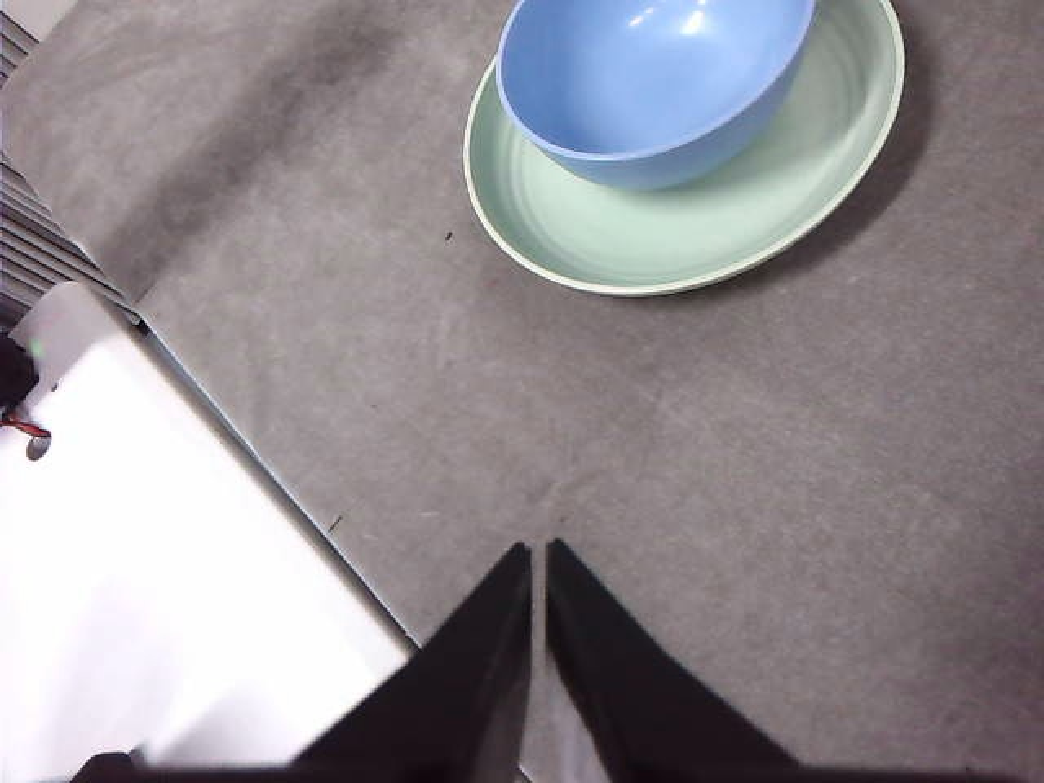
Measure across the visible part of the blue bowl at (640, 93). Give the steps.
Actual size ~ 12.0 cm
Edge pixels: (501, 94), (785, 94)
Apparent size = 785 - 501 = 284 px
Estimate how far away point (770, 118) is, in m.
0.303
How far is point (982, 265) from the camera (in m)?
0.285
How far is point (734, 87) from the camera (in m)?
0.348
